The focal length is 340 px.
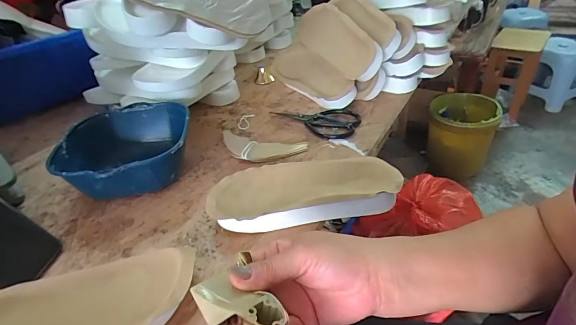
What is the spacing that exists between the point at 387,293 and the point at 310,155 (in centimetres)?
30.7

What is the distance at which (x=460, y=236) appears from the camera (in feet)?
1.072

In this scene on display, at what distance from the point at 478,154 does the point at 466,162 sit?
5.4 centimetres

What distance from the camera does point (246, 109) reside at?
0.698 m

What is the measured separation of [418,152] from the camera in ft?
5.305

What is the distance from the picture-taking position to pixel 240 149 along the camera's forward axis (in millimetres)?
577

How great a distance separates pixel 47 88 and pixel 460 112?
5.095ft

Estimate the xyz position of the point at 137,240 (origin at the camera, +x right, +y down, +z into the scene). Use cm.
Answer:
(-19.3, 10.0, 44.0)

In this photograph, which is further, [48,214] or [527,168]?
[527,168]

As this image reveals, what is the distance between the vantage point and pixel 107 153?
0.559 metres

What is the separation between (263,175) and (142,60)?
34.4cm

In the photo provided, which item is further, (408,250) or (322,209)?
(322,209)

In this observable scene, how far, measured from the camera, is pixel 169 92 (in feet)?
1.983

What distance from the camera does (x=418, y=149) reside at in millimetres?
1687

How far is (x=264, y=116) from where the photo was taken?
2.212 feet

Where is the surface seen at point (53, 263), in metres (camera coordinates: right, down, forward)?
(-0.286, 0.123, 0.419)

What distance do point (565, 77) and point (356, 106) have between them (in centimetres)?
178.4

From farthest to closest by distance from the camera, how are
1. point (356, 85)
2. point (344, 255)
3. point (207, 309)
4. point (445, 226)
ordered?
1. point (445, 226)
2. point (356, 85)
3. point (344, 255)
4. point (207, 309)

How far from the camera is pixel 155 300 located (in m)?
0.335

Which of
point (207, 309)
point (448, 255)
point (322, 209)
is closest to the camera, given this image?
point (207, 309)

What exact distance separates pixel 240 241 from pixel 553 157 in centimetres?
170.5

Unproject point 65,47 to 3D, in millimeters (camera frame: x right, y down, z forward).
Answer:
(-426, -219, 656)

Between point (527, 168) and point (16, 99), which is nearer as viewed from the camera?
point (16, 99)
